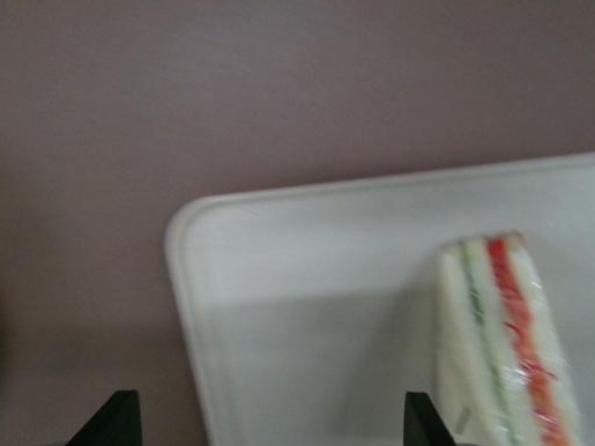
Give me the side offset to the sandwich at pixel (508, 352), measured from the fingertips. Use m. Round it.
That's 0.12 metres right.
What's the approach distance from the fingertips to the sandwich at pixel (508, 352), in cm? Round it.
I'd say 7 centimetres.
